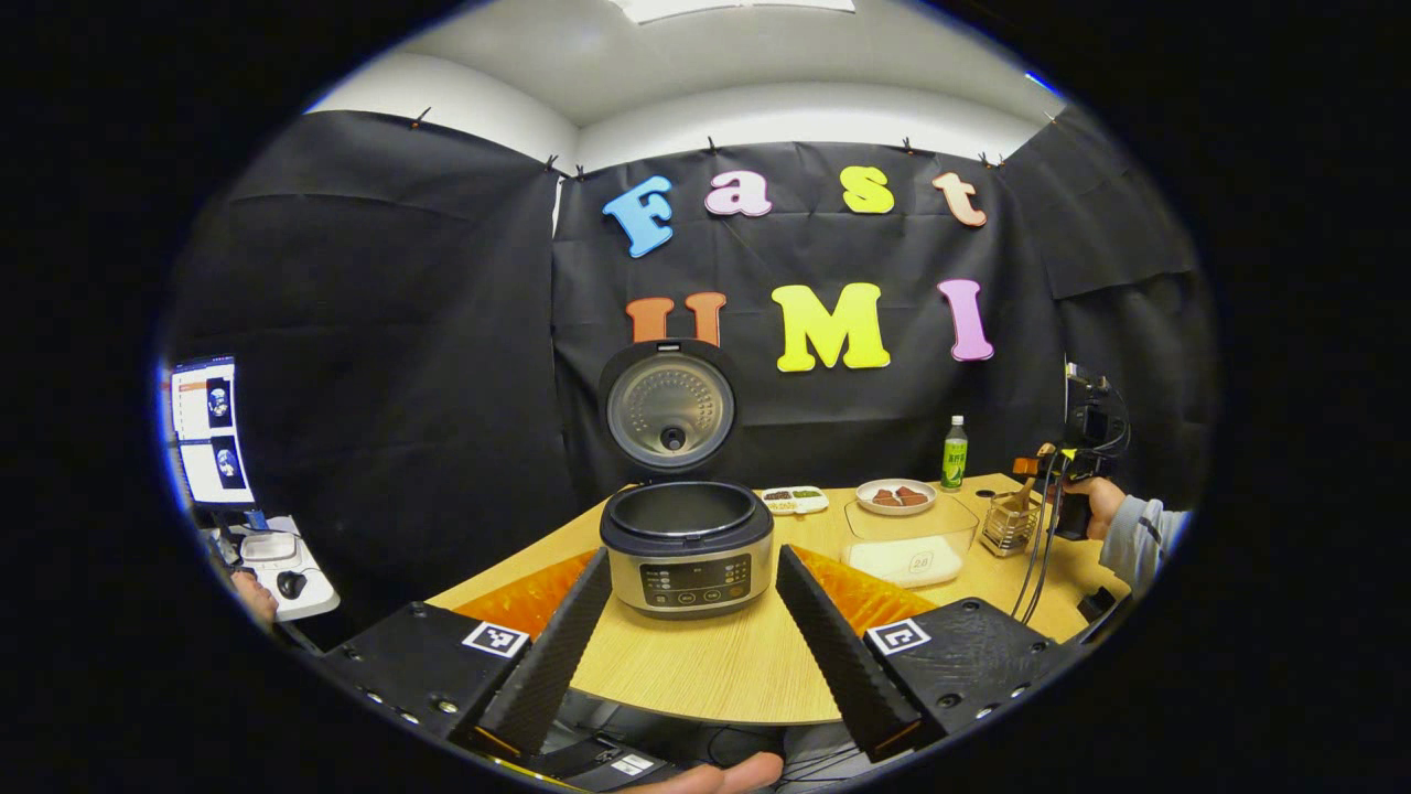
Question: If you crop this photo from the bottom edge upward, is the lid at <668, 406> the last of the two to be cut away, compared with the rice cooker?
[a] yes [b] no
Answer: [a] yes

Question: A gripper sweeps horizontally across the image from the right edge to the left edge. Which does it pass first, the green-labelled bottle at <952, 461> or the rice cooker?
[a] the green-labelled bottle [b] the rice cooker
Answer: [a] the green-labelled bottle

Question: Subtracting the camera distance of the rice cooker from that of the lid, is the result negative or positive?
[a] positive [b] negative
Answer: [a] positive

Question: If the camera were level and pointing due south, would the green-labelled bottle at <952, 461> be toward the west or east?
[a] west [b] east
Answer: [a] west

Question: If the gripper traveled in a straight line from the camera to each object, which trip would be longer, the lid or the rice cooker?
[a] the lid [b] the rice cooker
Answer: [a] the lid

